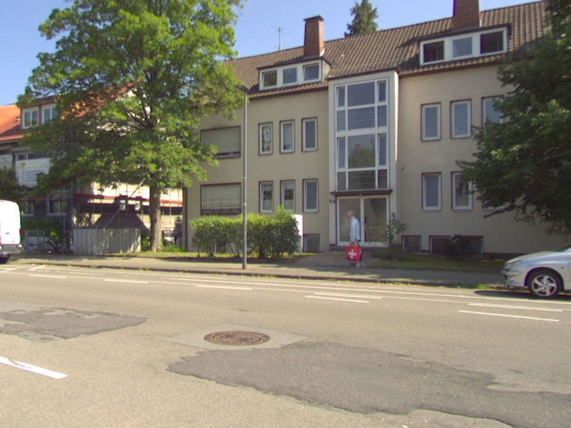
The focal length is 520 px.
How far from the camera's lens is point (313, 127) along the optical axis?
25199mm

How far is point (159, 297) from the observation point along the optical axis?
1030 cm

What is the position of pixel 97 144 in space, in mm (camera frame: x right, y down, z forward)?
(-10162, -3662, 27165)

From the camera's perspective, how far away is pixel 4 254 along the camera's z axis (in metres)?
19.1

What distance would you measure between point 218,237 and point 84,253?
7.19 m

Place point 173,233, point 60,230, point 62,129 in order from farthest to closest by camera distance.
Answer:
point 173,233, point 60,230, point 62,129

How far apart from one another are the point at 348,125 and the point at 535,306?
1416 cm

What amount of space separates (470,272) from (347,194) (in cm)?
722

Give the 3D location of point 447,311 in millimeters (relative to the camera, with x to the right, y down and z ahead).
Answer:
(2613, 1569, 9188)

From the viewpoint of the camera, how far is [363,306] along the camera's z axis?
380 inches

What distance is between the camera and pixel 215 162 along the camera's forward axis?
26794 mm

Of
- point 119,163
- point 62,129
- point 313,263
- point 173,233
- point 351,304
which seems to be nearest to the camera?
point 351,304

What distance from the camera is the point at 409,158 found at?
23.3 metres

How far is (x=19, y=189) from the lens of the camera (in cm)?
2779

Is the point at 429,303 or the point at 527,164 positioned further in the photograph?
the point at 527,164

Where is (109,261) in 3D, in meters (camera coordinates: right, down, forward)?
(-7.16, 1.88, 20.50)

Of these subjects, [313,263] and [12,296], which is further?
[313,263]

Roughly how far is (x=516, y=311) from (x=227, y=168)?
18.8 metres

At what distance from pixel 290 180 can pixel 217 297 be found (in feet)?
49.4

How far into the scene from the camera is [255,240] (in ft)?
62.0

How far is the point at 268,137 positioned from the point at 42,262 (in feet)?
39.7

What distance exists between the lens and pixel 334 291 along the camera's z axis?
12057 millimetres
